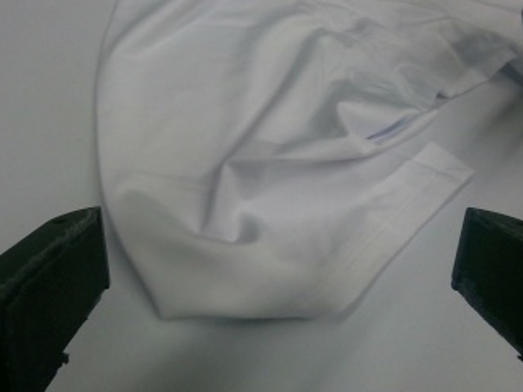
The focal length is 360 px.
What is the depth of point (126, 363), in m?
0.129
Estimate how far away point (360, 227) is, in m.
0.180
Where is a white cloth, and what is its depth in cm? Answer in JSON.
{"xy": [275, 183], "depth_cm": 18.5}
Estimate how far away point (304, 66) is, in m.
0.239
